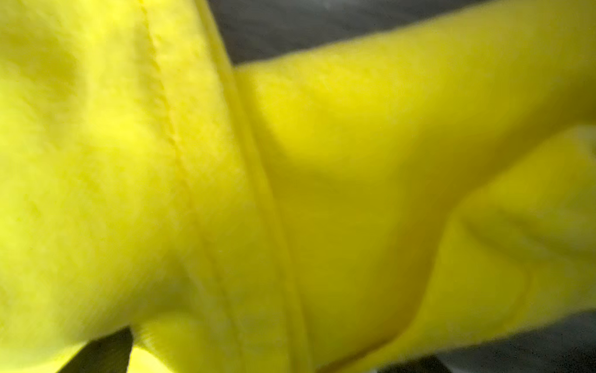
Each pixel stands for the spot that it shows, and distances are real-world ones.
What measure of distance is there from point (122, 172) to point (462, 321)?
0.307 feet

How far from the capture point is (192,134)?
70 mm

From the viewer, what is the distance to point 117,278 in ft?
0.23

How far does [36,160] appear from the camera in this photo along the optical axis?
64mm

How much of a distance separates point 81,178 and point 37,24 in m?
0.04

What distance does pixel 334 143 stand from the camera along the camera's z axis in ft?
0.26

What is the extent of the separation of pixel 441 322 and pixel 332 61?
6.8 centimetres

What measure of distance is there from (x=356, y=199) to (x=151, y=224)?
0.06m

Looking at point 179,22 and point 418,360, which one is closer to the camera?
point 179,22

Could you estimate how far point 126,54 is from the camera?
0.204 ft

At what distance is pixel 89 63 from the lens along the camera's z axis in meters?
0.06

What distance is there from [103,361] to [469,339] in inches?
3.76

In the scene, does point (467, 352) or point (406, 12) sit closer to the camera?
point (406, 12)

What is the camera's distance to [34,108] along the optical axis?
0.201ft

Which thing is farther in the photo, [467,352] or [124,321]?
[467,352]

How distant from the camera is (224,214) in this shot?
7.5 centimetres

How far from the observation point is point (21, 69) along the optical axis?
59 mm

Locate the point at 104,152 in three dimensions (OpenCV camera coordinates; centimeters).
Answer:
(-4.9, -0.8, 6.7)

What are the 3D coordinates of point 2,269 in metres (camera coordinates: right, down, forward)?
(-0.079, 0.021, 0.069)

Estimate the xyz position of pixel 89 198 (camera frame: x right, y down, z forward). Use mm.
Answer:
(-53, 3, 68)
